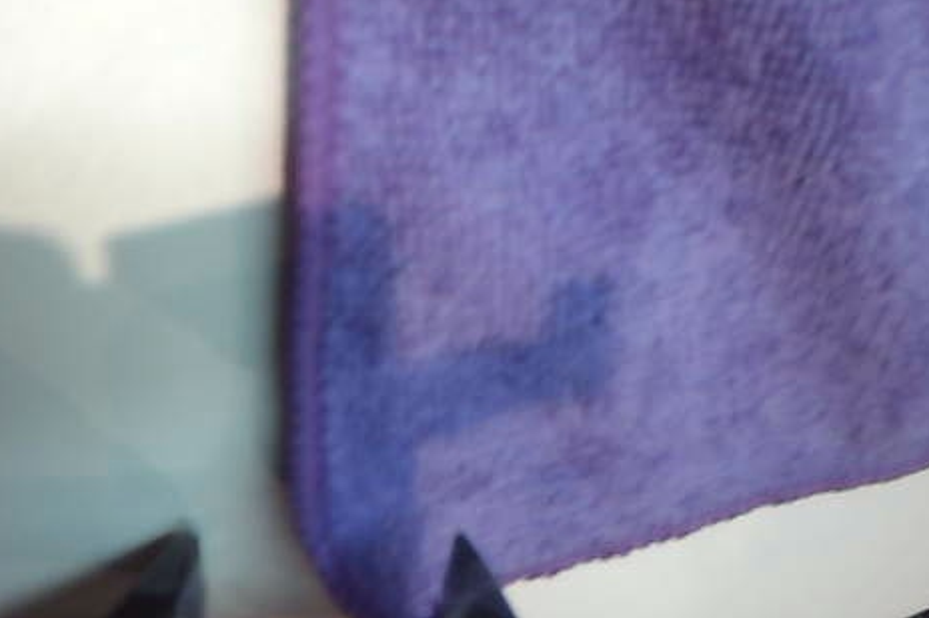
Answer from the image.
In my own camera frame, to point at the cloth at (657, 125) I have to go up.
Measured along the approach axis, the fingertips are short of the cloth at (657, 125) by 1.1 inches.
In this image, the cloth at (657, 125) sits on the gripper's right.
